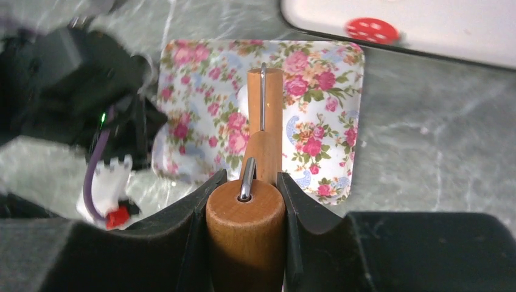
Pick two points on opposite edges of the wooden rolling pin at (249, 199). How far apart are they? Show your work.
Physical size ≈ 2.9 cm
Endpoints: (207, 200), (282, 199)
Size in pixels = √((282 − 207)² + (200 − 199)²) = 75 px
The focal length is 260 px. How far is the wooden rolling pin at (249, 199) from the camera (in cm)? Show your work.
Distance from the camera = focal length × physical size / size in pixels = 260 × 2.9 / 75 = 10.1 cm
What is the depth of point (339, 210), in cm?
35.9
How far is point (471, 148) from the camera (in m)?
0.320
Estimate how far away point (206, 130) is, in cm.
40.4
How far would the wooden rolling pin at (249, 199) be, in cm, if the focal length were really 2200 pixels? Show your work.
Distance from the camera = focal length × physical size / size in pixels = 2200 × 2.9 / 75 = 85.1 cm
